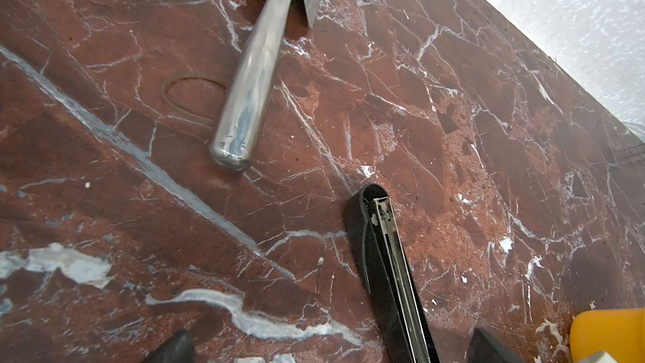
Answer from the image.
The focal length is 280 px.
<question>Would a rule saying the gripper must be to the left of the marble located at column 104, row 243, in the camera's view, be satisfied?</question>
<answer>No</answer>
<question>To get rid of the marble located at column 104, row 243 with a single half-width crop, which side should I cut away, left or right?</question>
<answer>Left</answer>
